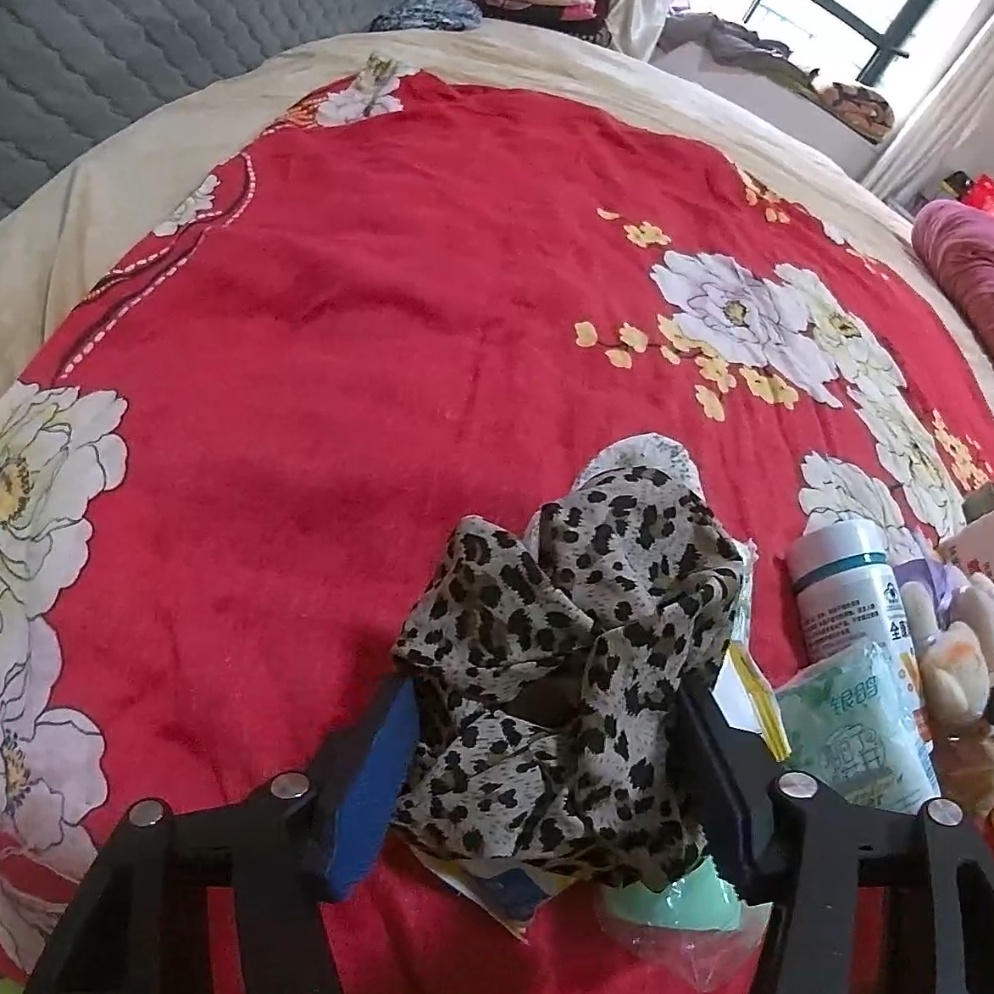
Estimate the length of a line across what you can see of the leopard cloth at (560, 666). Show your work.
Physical size ≈ 6.2 cm
Edge pixels: (396, 643), (678, 683)
Apparent size = √((678 - 396)² + (683 - 643)²) = 285 px
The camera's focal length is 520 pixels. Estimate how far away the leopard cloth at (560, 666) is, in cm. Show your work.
Depth = focal length × physical size / apparent size = 520 × 6.2 / 285 = 11.3 cm
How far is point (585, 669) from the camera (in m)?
0.10
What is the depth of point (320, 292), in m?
0.21
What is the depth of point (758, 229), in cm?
43.6
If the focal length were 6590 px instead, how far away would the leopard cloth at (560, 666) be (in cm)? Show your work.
Depth = focal length × physical size / apparent size = 6590 × 6.2 / 285 = 143.4 cm
